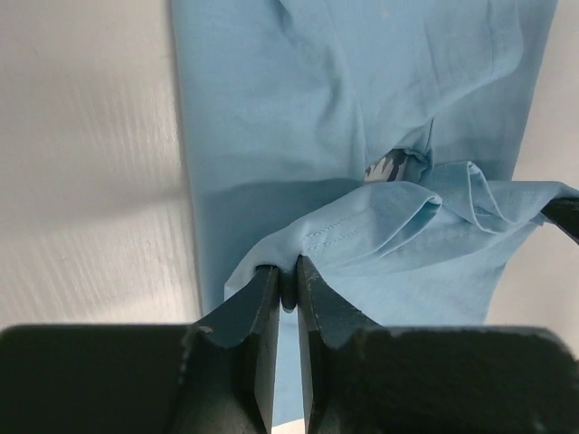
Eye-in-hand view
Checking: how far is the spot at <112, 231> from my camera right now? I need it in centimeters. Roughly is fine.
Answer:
17 cm
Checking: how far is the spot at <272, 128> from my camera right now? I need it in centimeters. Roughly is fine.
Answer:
18 cm
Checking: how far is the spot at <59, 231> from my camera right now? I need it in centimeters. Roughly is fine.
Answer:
16 cm
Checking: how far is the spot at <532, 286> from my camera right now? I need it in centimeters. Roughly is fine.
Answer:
39 cm
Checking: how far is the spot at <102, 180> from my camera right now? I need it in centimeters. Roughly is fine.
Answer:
16 cm
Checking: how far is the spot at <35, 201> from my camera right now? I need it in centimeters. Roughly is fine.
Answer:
15 cm
